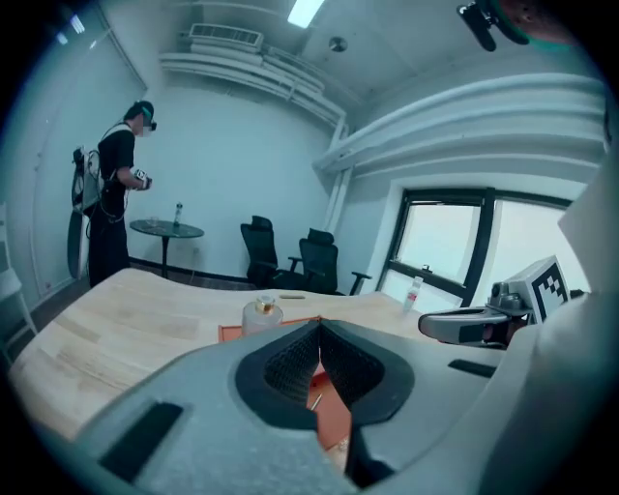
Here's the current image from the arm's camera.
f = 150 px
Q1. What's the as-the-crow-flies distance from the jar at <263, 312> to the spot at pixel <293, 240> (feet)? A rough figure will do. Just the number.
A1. 7

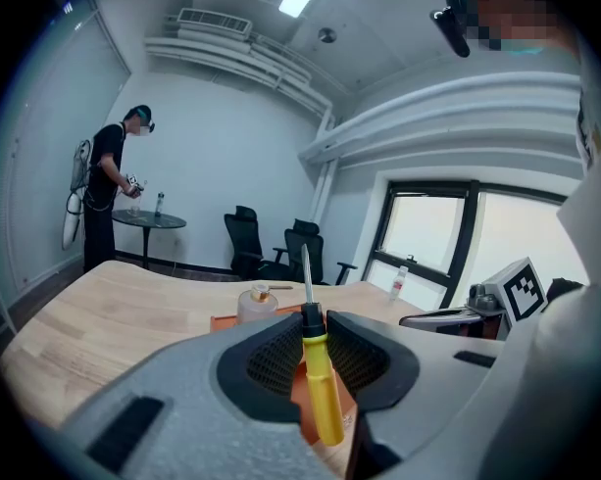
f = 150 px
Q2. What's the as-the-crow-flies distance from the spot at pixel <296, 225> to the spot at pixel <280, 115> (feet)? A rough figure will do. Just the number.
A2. 6

